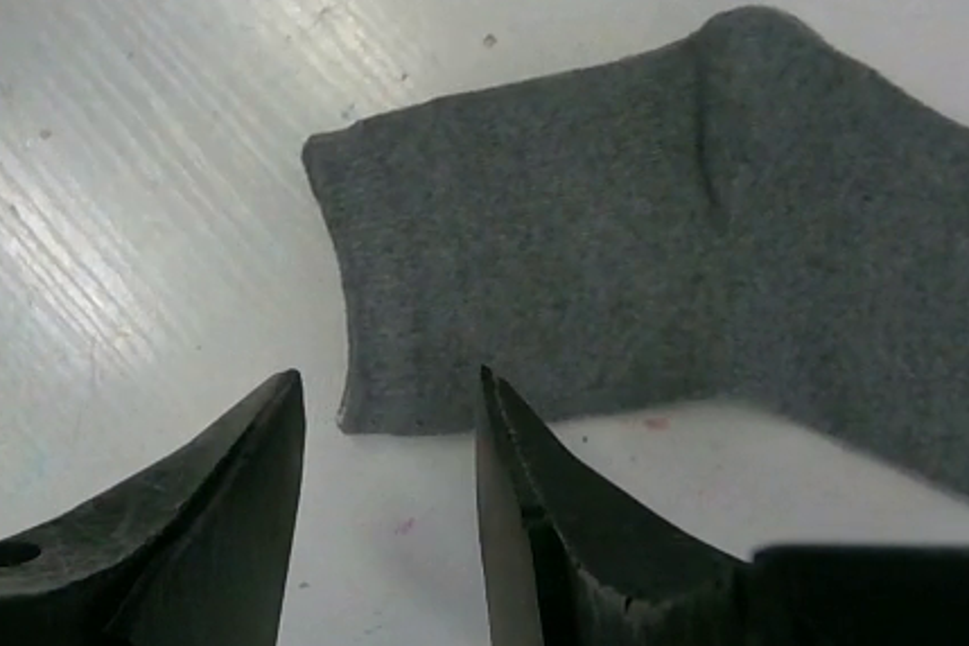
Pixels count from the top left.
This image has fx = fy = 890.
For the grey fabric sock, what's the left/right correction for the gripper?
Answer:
My estimate is 8.0 cm right.
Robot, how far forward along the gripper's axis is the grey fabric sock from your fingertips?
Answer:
I'd say 7.6 cm.
